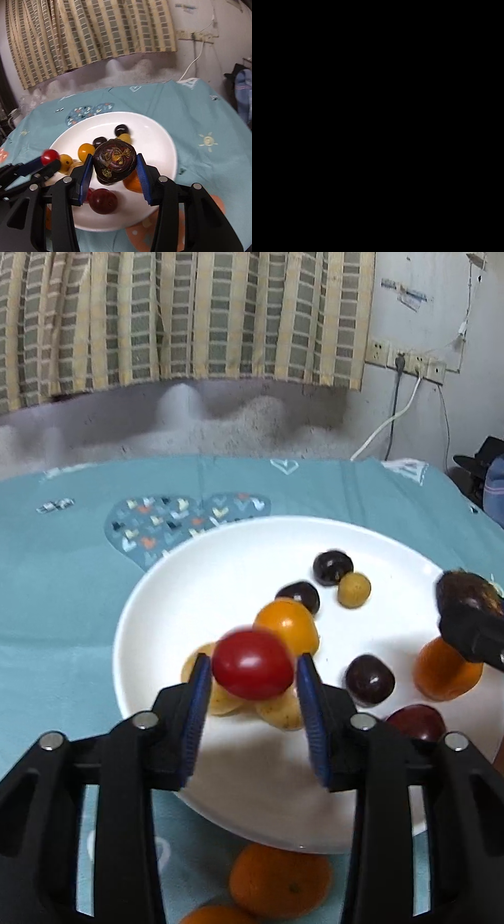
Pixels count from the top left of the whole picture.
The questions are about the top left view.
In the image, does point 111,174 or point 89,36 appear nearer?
point 111,174

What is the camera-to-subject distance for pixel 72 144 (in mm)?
260

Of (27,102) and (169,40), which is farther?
(27,102)

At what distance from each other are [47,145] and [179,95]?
42.5 centimetres

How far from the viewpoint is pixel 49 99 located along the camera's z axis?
1.052 metres

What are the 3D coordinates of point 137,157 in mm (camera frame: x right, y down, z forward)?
(12, 31, 113)

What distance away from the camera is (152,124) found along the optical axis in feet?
0.782

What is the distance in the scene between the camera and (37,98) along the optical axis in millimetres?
1020

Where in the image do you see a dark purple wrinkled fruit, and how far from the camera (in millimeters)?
(115,162), 107 millimeters

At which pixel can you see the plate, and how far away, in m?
(152, 135), 0.231 m

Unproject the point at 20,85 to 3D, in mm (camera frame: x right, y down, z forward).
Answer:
(-1220, -483, 933)

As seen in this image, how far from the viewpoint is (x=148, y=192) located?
0.068 metres

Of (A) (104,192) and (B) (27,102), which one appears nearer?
(A) (104,192)

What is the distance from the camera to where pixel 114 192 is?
16.9 cm

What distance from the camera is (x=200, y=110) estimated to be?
0.273 m

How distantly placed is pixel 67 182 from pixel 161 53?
37.80 inches

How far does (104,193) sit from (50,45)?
0.990 m

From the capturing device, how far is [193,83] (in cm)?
39.6

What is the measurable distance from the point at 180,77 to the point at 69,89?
99.2 centimetres
